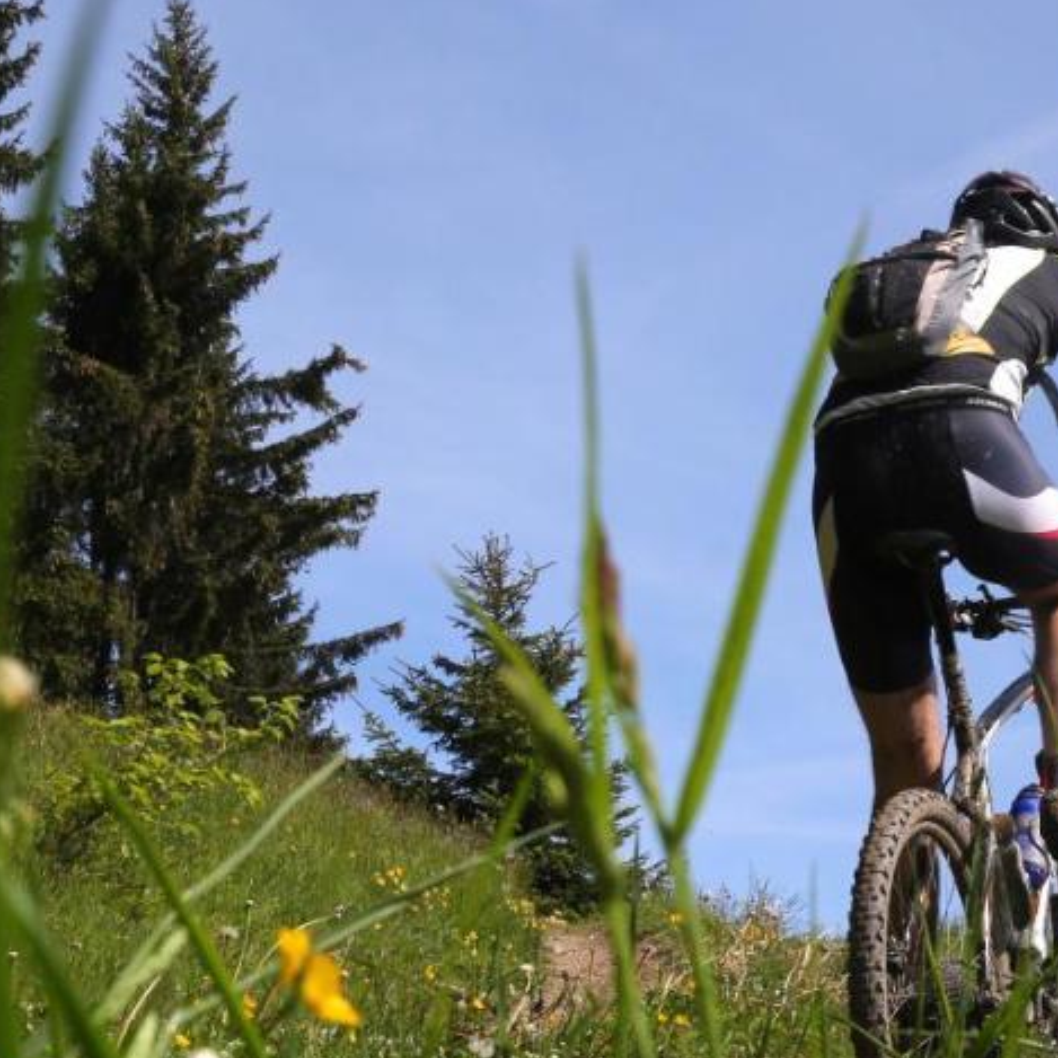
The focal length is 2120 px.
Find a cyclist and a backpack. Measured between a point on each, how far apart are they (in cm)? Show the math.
Cyclist: at (991, 501), depth ≈ 431.6 cm
Backpack: at (907, 319), depth ≈ 442.8 cm
Offset in the image plane ≈ 41.7 cm
Depth offset = 442.8 − 431.6 = 11.2 cm
Straight-line distance = √(offset in the image plane² + depth offset²) = √(41.7² + 11.2²) = 43.2 cm
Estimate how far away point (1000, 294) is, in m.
4.521
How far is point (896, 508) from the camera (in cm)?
443.9
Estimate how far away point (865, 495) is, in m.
4.473
